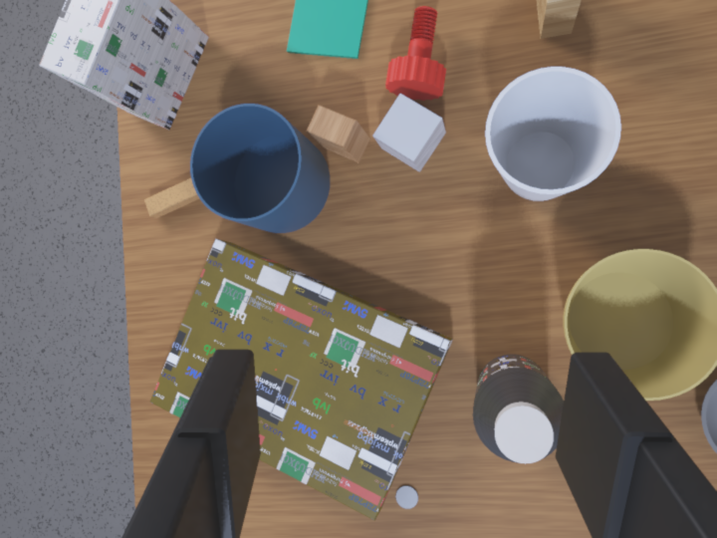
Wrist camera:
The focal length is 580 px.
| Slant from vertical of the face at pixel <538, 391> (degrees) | 24 |
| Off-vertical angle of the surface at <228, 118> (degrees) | 0 |
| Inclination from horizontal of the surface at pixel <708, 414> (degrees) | 49 |
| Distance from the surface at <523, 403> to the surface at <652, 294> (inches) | 7.7 |
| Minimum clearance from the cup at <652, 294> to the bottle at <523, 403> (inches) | 0.8 |
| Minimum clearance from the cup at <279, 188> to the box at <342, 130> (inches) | 0.2 |
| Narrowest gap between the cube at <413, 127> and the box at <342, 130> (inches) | 0.5 |
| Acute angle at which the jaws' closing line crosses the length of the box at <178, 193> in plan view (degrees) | 21 |
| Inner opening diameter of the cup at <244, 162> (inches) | 3.4 |
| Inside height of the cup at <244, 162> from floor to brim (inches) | 3.0 |
